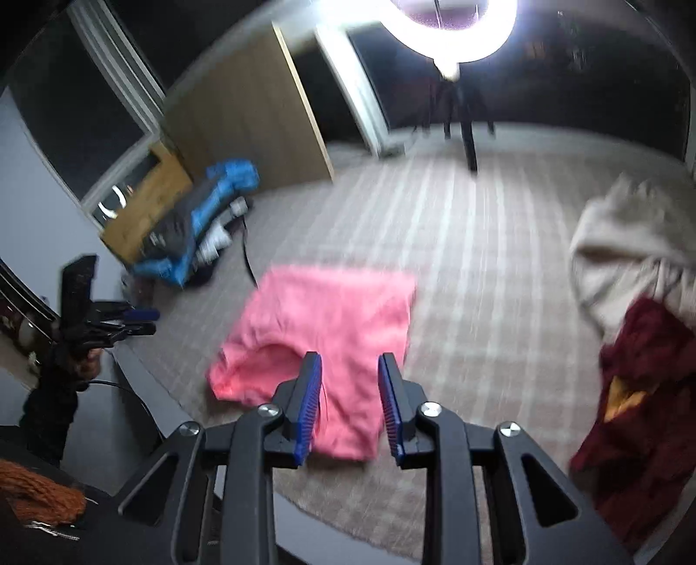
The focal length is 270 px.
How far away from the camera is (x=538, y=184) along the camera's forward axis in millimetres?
360

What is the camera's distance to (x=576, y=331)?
220 millimetres

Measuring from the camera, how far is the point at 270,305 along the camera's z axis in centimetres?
42.1

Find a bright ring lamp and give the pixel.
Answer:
[452,26]

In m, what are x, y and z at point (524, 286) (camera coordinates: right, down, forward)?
(0.213, -0.004, 0.279)

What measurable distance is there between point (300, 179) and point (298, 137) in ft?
0.377

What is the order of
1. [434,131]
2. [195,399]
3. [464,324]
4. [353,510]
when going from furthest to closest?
[434,131] > [195,399] > [464,324] > [353,510]

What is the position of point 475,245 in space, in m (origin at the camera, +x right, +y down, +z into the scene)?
(0.175, -0.062, 0.342)

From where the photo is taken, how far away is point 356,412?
0.274m

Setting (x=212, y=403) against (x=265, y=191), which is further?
(x=265, y=191)

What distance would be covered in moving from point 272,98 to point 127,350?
0.774 meters

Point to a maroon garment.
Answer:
(630, 391)

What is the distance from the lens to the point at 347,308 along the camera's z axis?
0.363 m

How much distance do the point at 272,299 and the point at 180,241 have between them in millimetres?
283

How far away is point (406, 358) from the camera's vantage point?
0.291 metres

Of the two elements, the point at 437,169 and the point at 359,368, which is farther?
the point at 437,169

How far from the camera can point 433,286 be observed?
1.090 ft

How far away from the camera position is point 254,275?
1.625ft

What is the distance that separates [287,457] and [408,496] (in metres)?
0.218

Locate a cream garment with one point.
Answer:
(622, 243)
